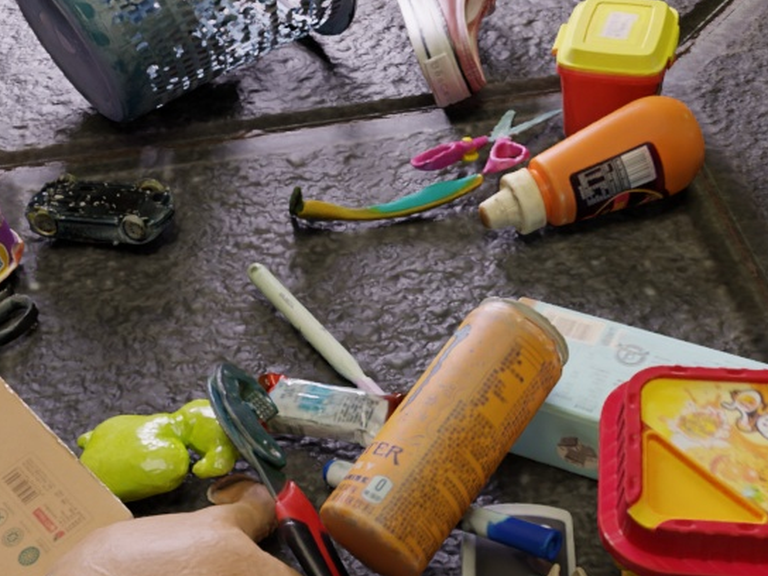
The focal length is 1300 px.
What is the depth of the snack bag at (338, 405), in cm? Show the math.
Edge pixels: (257, 378), (396, 404)
True span parallel to the image plane ≈ 8.0 cm
Span in the image = sqrt((396 - 257)^2 + (404 - 378)^2) = 141 px
Depth = focal length * true span / span in the image = 1300 * 8.0 / 141 = 73.8 cm
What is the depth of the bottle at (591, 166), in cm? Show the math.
Edge pixels: (478, 208), (702, 133)
True span parallel to the image plane ≈ 15.5 cm
Span in the image = sqrt((702 - 478)^2 + (208 - 133)^2) = 236 px
Depth = focal length * true span / span in the image = 1300 * 15.5 / 236 = 85.4 cm
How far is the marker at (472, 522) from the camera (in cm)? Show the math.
Edge pixels: (326, 466), (563, 549)
True span parallel to the image plane ≈ 13.0 cm
Span in the image = sqrt((563 - 326)^2 + (549 - 466)^2) = 251 px
Depth = focal length * true span / span in the image = 1300 * 13.0 / 251 = 67.3 cm
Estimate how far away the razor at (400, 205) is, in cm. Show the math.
Edge pixels: (290, 200), (480, 187)
True span parallel to the image plane ≈ 12.8 cm
Span in the image = sqrt((480 - 290)^2 + (200 - 187)^2) = 190 px
Depth = focal length * true span / span in the image = 1300 * 12.8 / 190 = 87.6 cm
